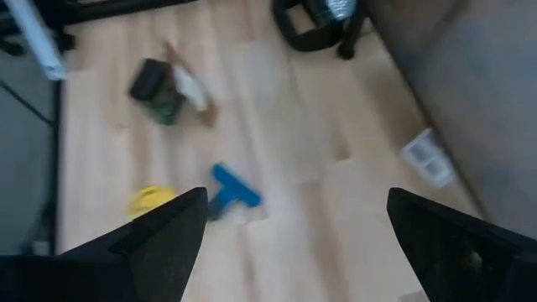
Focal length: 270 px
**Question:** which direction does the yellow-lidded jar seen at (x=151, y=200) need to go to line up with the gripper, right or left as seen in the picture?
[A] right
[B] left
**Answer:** A

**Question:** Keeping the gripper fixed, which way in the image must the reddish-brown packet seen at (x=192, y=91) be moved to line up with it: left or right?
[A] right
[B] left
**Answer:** A

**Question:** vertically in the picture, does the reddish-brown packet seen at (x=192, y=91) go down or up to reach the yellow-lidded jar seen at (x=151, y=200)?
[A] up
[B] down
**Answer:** B

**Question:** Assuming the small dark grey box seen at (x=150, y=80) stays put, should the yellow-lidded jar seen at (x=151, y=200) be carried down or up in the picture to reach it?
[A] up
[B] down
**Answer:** A

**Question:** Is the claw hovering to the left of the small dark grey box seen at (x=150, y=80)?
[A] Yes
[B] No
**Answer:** B

